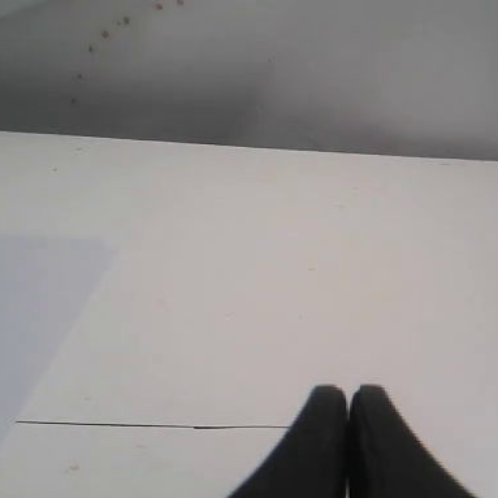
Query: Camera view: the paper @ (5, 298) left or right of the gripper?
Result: Left
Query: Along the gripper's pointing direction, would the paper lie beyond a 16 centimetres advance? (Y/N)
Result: Y
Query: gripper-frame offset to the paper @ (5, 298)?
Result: 22.2 centimetres to the left; 8.6 centimetres down; 30.6 centimetres forward
